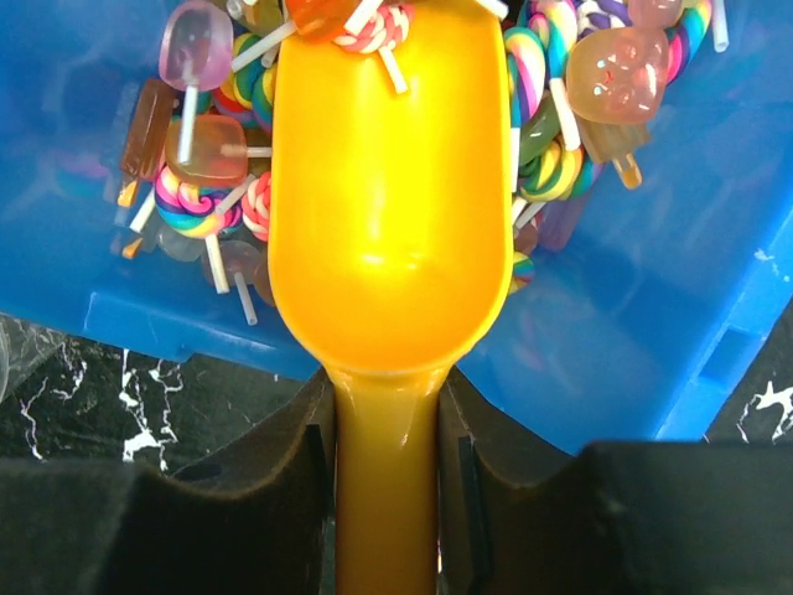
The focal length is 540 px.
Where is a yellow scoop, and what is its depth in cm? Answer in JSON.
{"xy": [389, 251], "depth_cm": 14.7}
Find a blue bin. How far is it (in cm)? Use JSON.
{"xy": [616, 352], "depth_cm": 12.7}
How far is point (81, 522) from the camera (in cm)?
3.2
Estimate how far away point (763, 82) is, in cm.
10.3
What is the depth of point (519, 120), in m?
0.142
